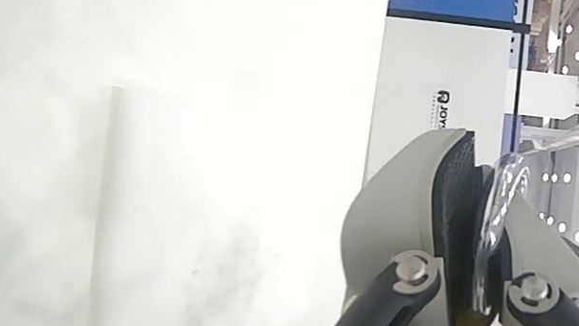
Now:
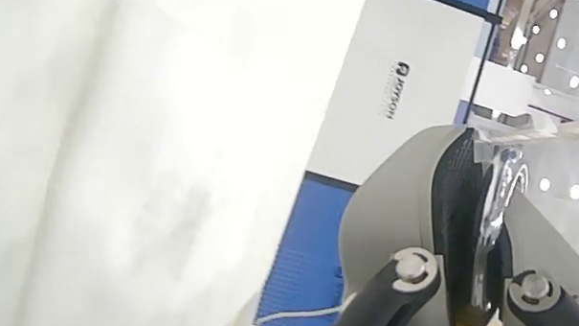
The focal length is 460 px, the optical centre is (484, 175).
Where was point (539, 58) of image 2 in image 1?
[578, 56]
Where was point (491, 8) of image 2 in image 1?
[517, 18]
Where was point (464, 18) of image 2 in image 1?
[493, 34]
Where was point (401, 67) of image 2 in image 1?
[442, 95]
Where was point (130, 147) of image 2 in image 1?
[163, 222]
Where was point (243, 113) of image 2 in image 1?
[274, 171]
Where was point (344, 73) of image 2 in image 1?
[389, 112]
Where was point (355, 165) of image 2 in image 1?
hidden
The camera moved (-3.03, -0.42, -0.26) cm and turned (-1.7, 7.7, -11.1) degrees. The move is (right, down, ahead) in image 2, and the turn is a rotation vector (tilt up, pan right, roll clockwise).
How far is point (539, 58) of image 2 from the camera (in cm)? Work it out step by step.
In image 1: (578, 56)
Lens distortion: small
Without the rotation = (578, 56) rotated by (1.7, -7.7, 11.1) degrees = (538, 58)
Parallax in x = 538 − 539 = -1 px, too small to triangulate
Depth ≈ 643.4 cm
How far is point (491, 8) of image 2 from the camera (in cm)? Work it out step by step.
In image 1: (517, 18)
Lens distortion: small
Without the rotation = (517, 18) rotated by (1.7, -7.7, 11.1) degrees = (487, 7)
Parallax in x = 487 − 491 = -4 px, too small to triangulate
Depth ≈ 337.4 cm
